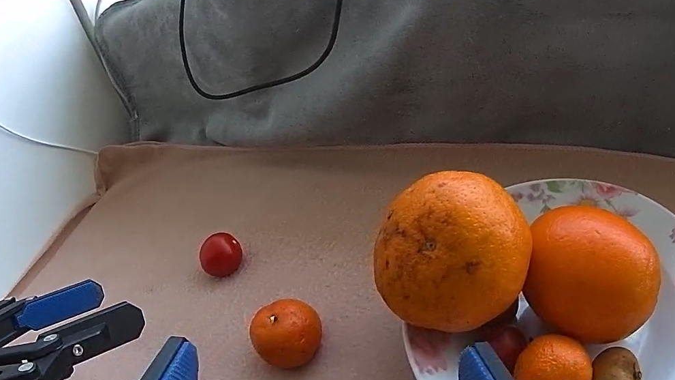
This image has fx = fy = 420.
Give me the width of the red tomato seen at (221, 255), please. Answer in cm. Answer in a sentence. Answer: In reality, the red tomato seen at (221, 255) is 3.4 cm wide.
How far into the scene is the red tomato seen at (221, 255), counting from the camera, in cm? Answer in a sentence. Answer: The distance from the camera to the red tomato seen at (221, 255) is 29.8 cm.
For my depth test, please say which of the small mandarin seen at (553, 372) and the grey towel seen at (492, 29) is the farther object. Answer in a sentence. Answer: Of the small mandarin seen at (553, 372) and the grey towel seen at (492, 29), the one with the larger depth is the grey towel.
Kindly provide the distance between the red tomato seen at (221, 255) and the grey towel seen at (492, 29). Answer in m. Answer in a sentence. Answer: In the real scene, the red tomato seen at (221, 255) and the grey towel seen at (492, 29) are separated by 0.241 m, point to point.
